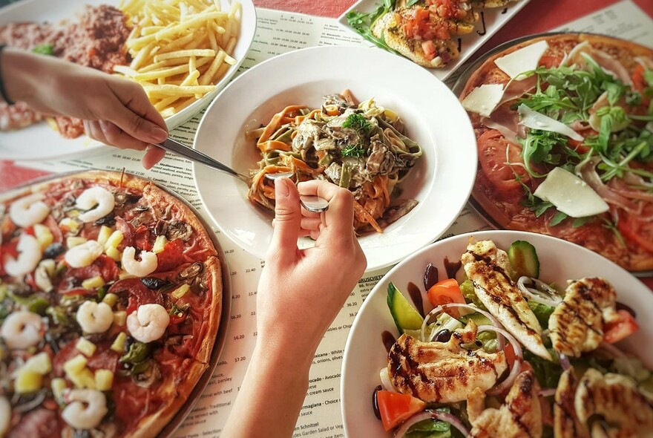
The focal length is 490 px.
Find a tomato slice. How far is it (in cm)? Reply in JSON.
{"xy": [499, 165], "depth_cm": 47.0}
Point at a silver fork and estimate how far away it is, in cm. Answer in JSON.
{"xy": [217, 165], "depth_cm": 50.5}
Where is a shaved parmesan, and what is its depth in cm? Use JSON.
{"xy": [571, 194], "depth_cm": 41.9}
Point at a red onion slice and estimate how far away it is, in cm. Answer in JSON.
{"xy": [451, 306], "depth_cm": 41.4}
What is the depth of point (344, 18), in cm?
60.8
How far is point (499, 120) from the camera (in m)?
0.48
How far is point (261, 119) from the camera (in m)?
0.57
